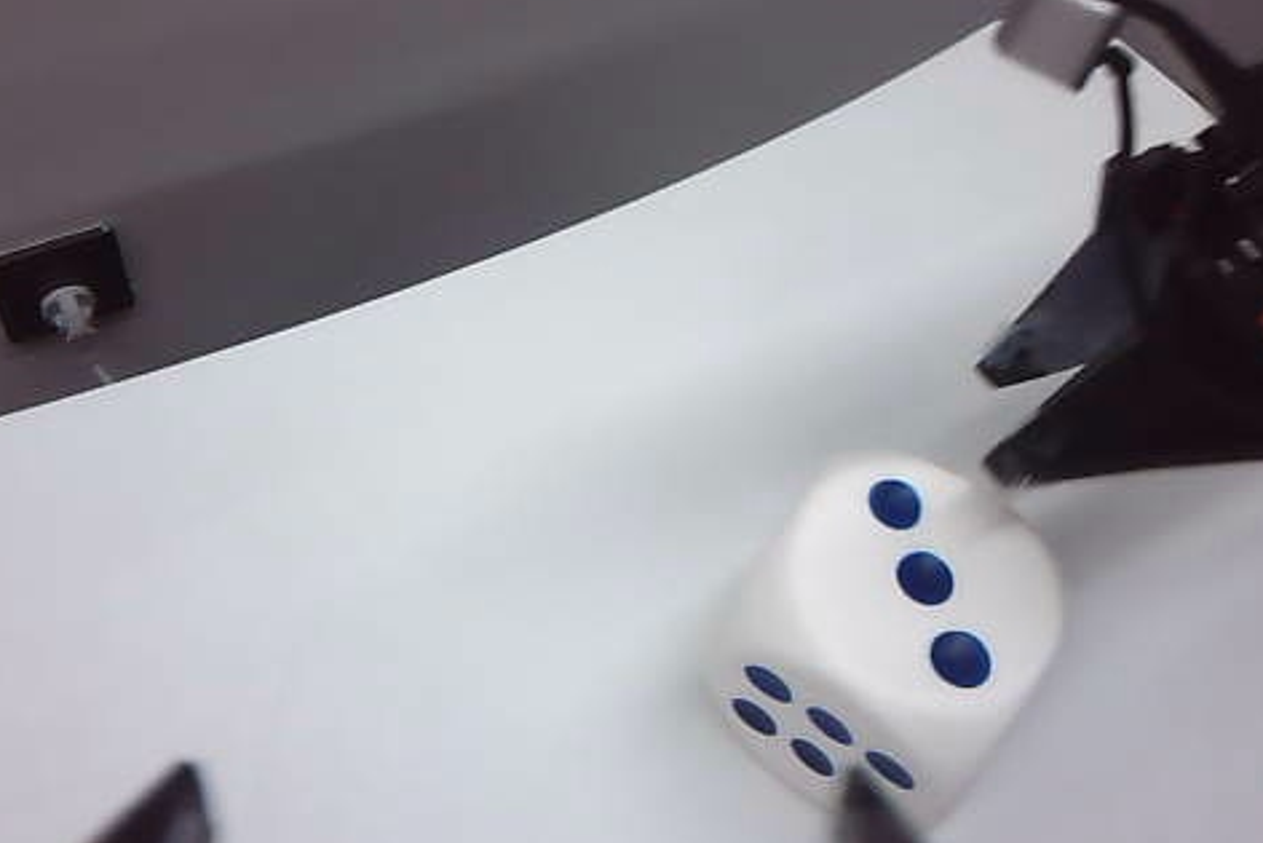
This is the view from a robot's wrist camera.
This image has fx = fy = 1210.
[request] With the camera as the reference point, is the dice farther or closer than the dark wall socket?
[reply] closer
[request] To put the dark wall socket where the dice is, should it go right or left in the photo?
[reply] right
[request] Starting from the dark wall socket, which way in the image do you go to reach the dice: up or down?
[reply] down
